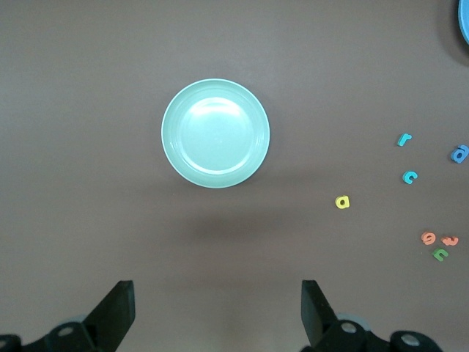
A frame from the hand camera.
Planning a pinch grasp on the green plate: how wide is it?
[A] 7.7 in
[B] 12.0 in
A
